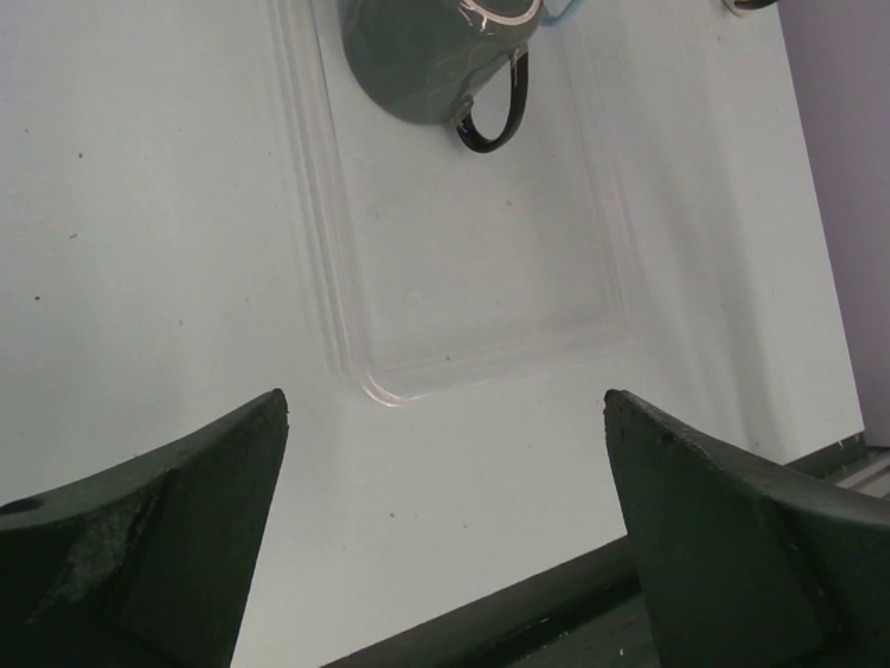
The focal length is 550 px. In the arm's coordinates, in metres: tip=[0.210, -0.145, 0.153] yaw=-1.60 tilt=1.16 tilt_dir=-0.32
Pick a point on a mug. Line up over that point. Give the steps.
Mug: pixel (422, 56)
Spot straight below the gripper: (284, 423)
Offset right in the image ≈ 0.048 m
Offset up in the image ≈ 0.193 m
Image right, in the arm's axes = (cos(yaw), sin(yaw)) = (cos(-1.60), sin(-1.60)) = (-0.029, -1.000)
Image up, in the arm's axes = (-sin(yaw), cos(yaw)) = (1.000, -0.029)
Move = offset right × image right + offset up × image up = 0.048 × (-0.029, -1.000) + 0.193 × (1.000, -0.029) = (0.192, -0.054) m
Goal = tip + move = (0.210, -0.145) + (0.192, -0.054) = (0.402, -0.199) m
Length of the move = √(0.192² + (-0.054)²) = 0.199 m
Already lined up (within 0.02 m)? 0.199 ≥ 0.02, so no
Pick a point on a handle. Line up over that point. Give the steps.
Handle: pixel (467, 132)
Spot straight below the gripper: (284, 423)
Offset right in the image ≈ 0.102 m
Offset up in the image ≈ 0.183 m
Image right, in the arm's axes = (cos(yaw), sin(yaw)) = (cos(-1.60), sin(-1.60)) = (-0.029, -1.000)
Image up, in the arm's axes = (-sin(yaw), cos(yaw)) = (1.000, -0.029)
Move = offset right × image right + offset up × image up = 0.102 × (-0.029, -1.000) + 0.183 × (1.000, -0.029) = (0.180, -0.107) m
Goal = tip + move = (0.210, -0.145) + (0.180, -0.107) = (0.390, -0.252) m
Length of the move = √(0.180² + (-0.107)²) = 0.209 m
Already lined up (within 0.02 m)? 0.209 ≥ 0.02, so no
